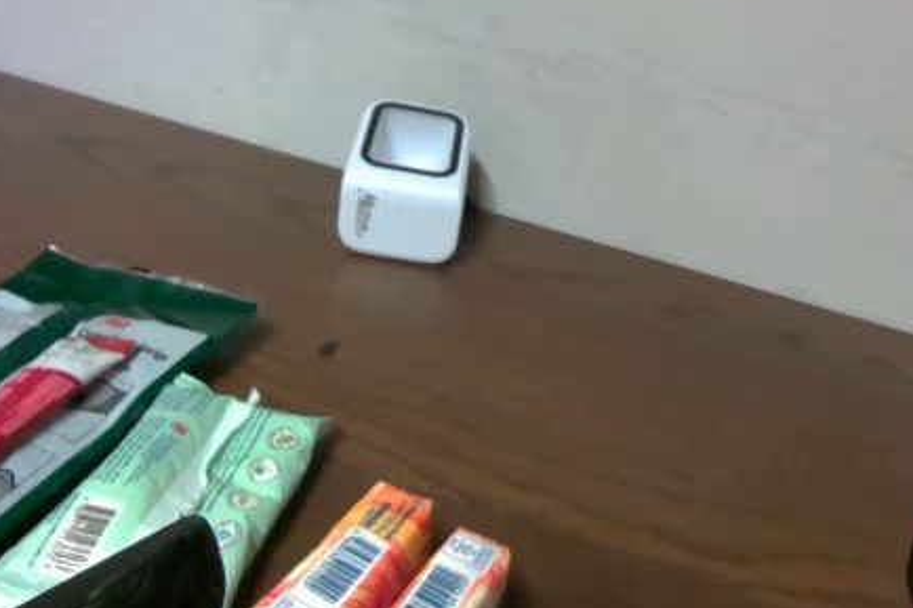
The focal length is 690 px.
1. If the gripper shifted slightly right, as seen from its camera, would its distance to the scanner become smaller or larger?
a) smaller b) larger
b
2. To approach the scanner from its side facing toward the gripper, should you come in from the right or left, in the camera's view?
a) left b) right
b
